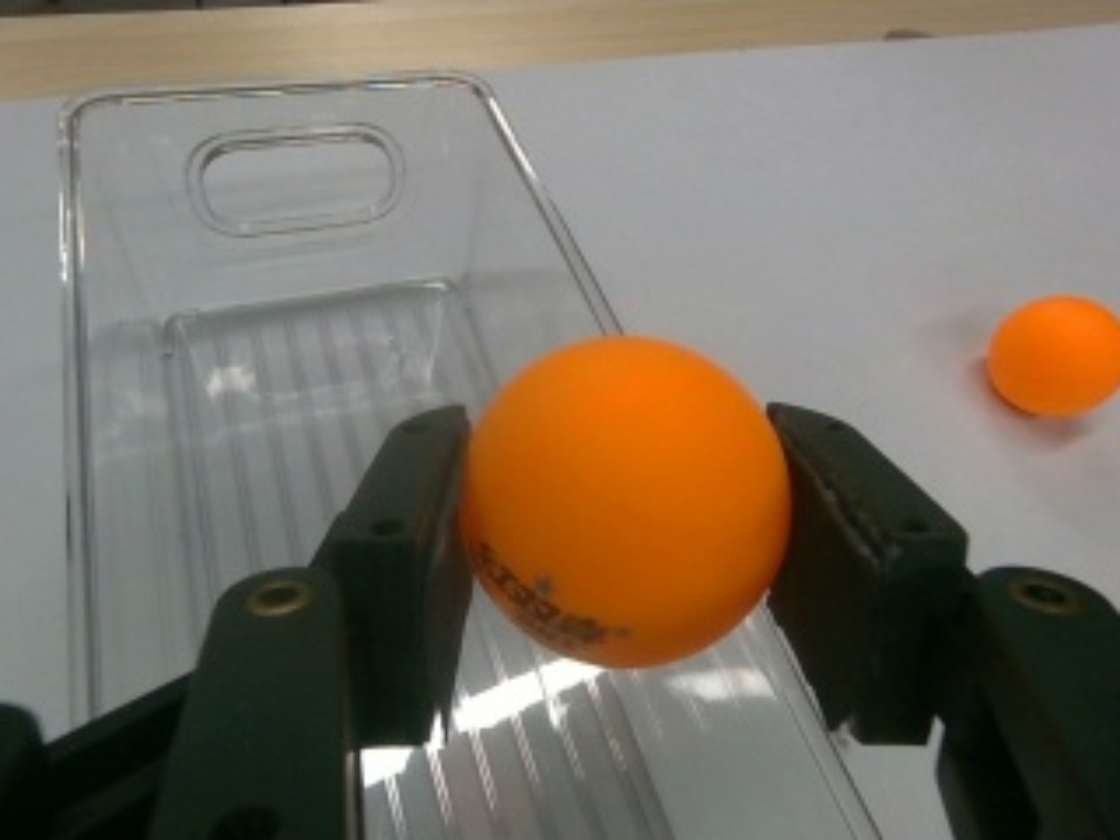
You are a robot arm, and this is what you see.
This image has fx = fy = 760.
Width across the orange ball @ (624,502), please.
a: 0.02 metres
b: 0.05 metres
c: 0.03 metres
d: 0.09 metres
c
